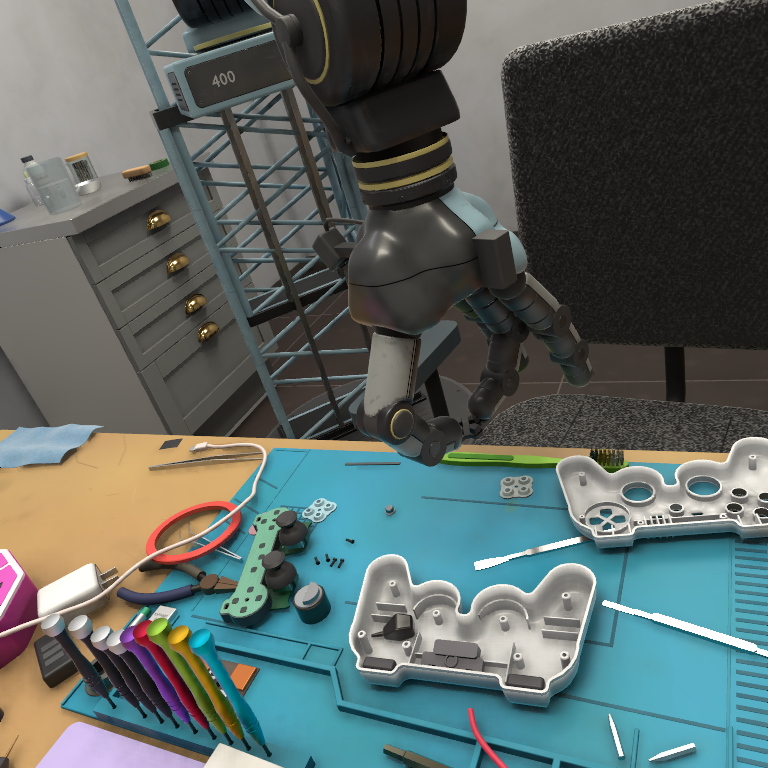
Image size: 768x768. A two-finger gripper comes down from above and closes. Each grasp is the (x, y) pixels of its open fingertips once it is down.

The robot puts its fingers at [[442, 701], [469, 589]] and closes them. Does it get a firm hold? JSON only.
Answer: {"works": true}

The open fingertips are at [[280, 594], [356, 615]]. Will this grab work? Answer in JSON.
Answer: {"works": false, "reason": "blocked"}

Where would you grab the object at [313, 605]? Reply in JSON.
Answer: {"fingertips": [[285, 625], [343, 593]]}

